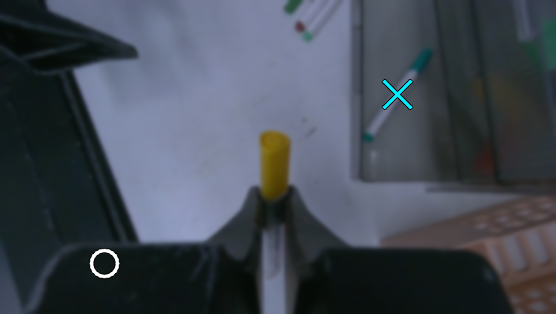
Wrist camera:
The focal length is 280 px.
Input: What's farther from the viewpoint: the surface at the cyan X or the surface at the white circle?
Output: The surface at the cyan X
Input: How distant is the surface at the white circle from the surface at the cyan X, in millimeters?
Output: 321mm
